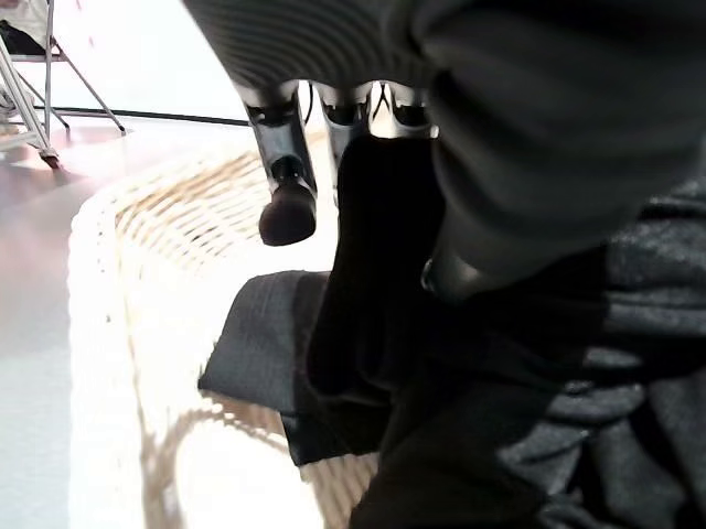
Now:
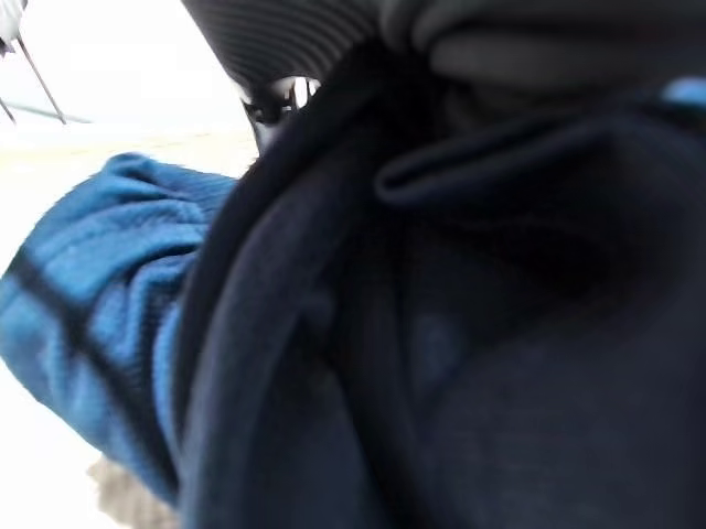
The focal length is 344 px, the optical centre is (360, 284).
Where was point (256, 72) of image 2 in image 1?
on the gripper
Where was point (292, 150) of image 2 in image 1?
moved
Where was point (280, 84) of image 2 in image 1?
on the gripper
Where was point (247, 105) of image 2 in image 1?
on the gripper
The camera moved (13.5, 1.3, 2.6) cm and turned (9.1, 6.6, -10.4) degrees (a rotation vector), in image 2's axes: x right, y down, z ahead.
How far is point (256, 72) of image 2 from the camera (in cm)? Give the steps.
In image 1: it moves with the camera, so can't triangulate
Estimated depth ≈ 8.2 cm
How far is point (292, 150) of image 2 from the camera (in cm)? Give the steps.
In image 1: it moved, so can't triangulate
Estimated depth ≈ 5.9 cm
